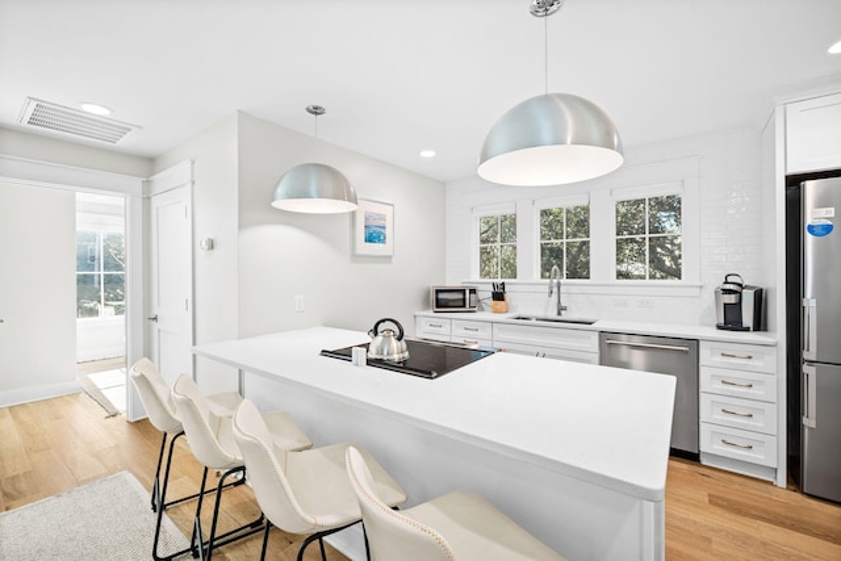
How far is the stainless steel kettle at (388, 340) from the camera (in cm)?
194.4
